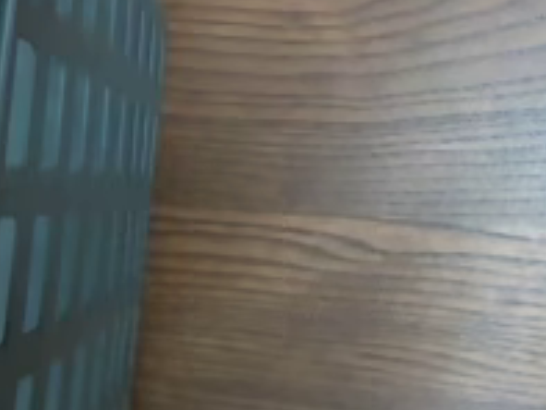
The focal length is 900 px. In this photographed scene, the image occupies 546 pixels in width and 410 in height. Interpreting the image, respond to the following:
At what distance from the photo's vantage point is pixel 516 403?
1.235 ft

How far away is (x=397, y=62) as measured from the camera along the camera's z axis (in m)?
0.382

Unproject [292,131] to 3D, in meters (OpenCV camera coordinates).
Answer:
(0.009, -0.032, 0.388)

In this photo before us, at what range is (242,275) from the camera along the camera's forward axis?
0.391 metres

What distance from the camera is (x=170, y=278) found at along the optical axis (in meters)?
0.394

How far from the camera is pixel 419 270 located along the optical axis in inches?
15.01

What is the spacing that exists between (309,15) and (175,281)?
5.06 inches

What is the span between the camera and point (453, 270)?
1.245ft

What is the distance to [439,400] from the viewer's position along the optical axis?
381 mm

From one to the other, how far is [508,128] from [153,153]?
0.150 meters

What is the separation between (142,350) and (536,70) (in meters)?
0.206

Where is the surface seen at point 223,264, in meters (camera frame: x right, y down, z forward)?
(-0.021, 0.025, 0.392)

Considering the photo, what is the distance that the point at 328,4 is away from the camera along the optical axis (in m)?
0.386

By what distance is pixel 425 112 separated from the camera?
38.1cm

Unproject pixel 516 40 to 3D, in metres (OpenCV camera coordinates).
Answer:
(0.104, -0.070, 0.376)
